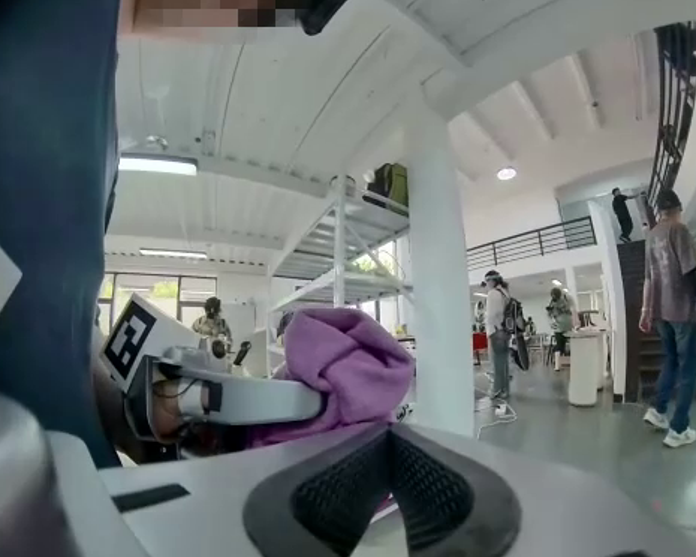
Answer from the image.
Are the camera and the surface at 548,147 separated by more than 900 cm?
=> no
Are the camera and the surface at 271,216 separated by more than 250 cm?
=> yes
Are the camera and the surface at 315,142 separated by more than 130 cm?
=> yes
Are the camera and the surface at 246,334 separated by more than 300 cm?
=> yes
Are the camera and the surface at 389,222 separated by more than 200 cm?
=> no
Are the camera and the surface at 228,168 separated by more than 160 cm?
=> yes
